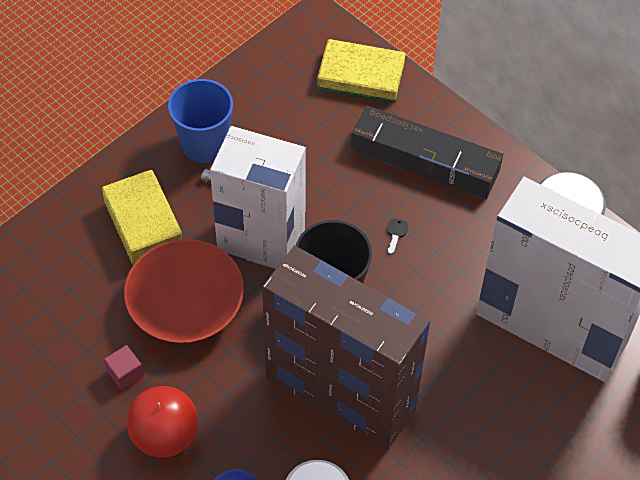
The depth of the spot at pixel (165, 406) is 1.47 m.
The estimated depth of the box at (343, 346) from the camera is 1.39 m.
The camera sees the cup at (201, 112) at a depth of 1.72 m.
